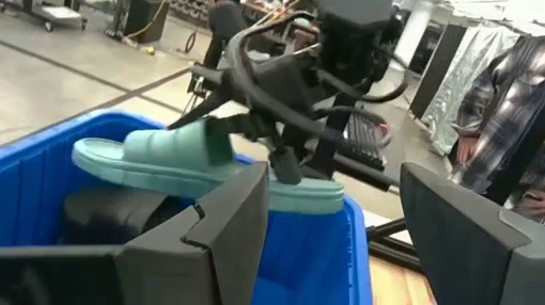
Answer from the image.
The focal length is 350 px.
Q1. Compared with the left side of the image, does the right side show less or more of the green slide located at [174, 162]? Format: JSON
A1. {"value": "less"}

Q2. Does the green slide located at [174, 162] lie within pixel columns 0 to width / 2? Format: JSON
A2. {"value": "yes"}

